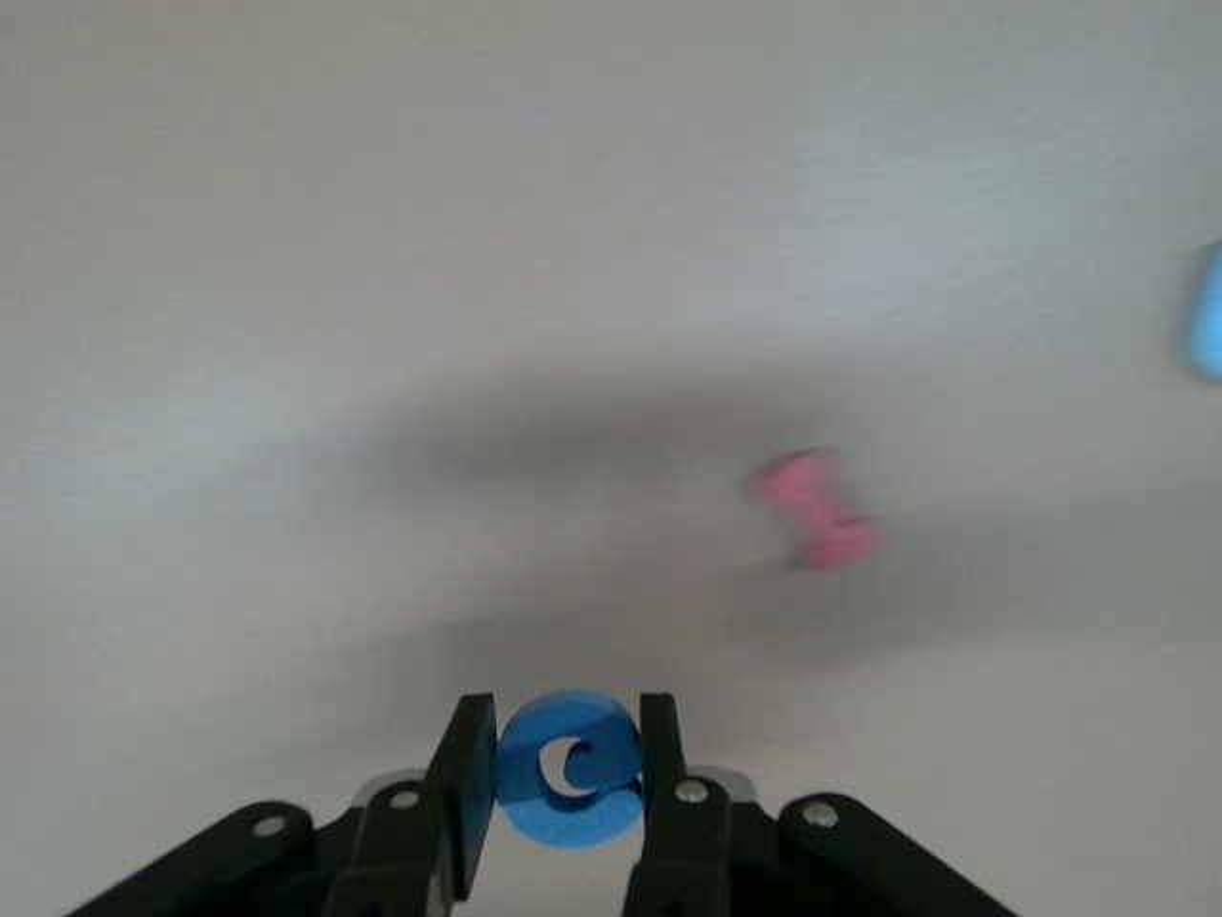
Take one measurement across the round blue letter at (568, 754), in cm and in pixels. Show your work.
Real span ≈ 3.0 cm
Edge pixels: (568, 690), (568, 847)
Span in the image = 847 − 690 = 157 px
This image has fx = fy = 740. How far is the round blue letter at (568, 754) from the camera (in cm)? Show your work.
Depth = focal length × real span ÷ span in the image = 740 × 3.0 ÷ 157 = 14.1 cm
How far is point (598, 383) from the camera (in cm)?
20.6
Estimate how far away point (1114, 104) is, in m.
0.17
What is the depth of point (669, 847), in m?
0.10
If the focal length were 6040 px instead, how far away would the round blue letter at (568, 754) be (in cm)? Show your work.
Depth = focal length × real span ÷ span in the image = 6040 × 3.0 ÷ 157 = 115.4 cm
